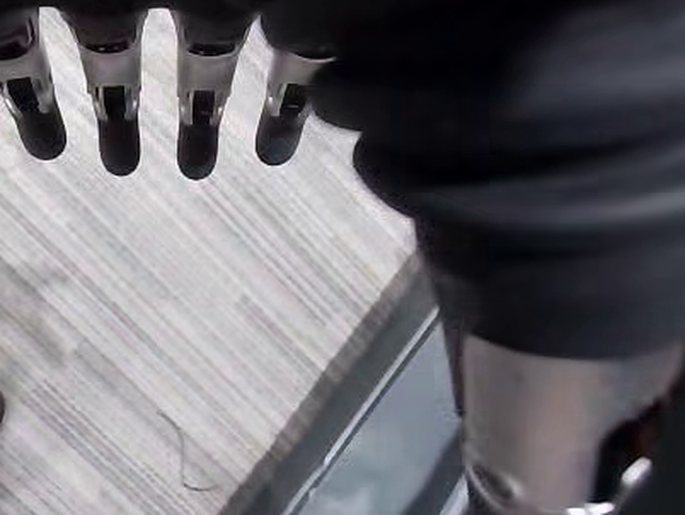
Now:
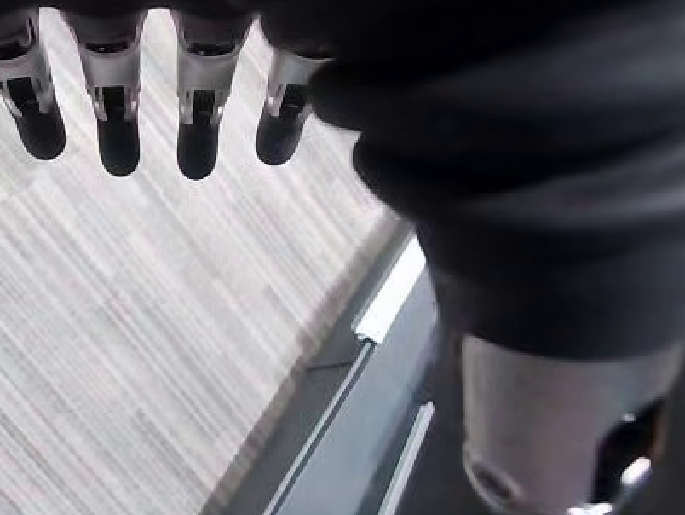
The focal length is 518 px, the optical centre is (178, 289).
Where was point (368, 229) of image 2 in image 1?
hidden
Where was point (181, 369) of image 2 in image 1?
[285, 251]
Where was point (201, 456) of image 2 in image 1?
[312, 338]
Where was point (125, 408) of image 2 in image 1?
[229, 293]
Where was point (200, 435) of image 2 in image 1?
[310, 318]
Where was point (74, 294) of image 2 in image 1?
[169, 183]
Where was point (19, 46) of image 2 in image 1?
on the gripper
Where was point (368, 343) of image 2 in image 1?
hidden
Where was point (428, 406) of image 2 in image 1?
hidden
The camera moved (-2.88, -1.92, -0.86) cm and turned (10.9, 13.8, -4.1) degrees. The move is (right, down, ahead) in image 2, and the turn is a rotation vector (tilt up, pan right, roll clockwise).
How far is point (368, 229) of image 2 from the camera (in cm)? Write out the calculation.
Match in image 1: hidden, so can't triangulate
Depth by eye ≈ 89.2 cm
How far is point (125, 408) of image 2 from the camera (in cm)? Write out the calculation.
Match in image 1: (229, 293)
Lens distortion: small
Without the rotation = (229, 293) rotated by (-10.9, -13.8, 4.1) degrees = (99, 393)
Disparity in x = 99 − 125 = -26 px
Pixels from centre = 99 − 178 = -79 px
Depth = (focal length × move right − pixels from centre × move ahead) / disparity = (518 × (-2.88) − (-79) × (-0.86)) / (-26) = (-1491.84 − 67.94) / (-26) = -1559.78 / (-26) = 60.0 cm
